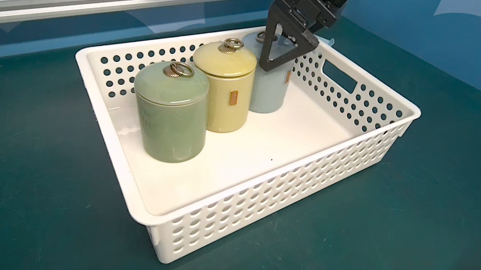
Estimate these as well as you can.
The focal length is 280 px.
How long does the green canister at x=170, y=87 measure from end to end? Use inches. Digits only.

4.1

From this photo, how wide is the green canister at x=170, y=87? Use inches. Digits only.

2.8

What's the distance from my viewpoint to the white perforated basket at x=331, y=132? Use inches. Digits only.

16.0

